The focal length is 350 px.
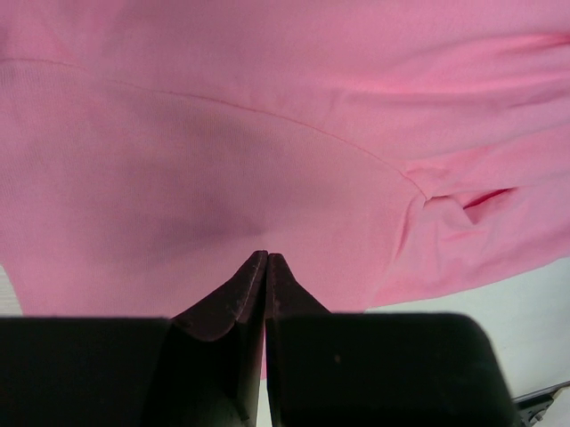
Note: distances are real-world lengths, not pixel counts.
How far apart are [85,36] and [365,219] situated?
159 millimetres

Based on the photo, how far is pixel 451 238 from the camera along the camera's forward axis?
0.243 metres

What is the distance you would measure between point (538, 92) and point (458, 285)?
5.64 inches

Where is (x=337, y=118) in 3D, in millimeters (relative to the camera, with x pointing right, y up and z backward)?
(27, 48, -168)

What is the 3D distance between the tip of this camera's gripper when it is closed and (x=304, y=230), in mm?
48

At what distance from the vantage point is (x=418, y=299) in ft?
0.860

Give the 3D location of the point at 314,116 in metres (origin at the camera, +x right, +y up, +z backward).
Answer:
(0.016, 0.048, -0.163)

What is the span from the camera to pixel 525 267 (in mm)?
291

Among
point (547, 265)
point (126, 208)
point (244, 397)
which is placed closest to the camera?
point (244, 397)

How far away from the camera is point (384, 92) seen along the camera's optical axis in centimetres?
16.8

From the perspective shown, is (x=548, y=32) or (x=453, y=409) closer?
(x=453, y=409)

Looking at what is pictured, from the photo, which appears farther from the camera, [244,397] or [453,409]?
[244,397]

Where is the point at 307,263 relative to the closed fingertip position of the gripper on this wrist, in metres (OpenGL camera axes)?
(0.021, -0.009, -0.057)

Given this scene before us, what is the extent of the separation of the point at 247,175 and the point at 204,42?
5.9cm

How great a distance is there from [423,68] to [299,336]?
0.174 m

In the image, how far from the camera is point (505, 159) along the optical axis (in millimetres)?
221

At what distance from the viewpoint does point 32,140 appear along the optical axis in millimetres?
130

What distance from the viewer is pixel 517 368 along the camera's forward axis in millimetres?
421

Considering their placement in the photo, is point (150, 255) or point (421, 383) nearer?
point (421, 383)

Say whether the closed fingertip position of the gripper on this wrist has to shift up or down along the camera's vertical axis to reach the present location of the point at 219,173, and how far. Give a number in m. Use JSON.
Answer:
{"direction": "up", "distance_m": 0.038}

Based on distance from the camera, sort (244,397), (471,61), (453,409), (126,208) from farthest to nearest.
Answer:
(471,61)
(126,208)
(244,397)
(453,409)

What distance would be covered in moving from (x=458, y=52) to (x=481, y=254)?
160 millimetres

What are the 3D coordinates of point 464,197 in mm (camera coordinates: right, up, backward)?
(123, 15, -232)

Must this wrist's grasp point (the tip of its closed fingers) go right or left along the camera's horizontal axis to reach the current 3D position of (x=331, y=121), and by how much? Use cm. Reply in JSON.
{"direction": "right", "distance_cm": 3.0}

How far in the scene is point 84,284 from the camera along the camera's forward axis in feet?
0.541

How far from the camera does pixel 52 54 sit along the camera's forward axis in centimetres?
12.1

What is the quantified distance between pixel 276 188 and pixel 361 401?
14.7 centimetres
